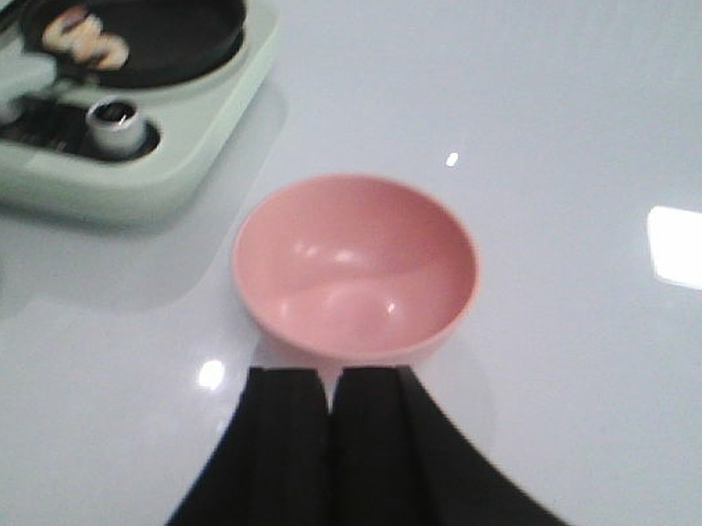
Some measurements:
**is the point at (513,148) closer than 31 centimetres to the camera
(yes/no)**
No.

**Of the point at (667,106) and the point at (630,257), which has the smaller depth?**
The point at (630,257).

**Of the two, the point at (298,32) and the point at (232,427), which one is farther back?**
The point at (298,32).

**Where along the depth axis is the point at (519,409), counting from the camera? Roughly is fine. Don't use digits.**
Thirty-seven centimetres.

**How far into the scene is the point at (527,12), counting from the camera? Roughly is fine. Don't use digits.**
Seventy-one centimetres.

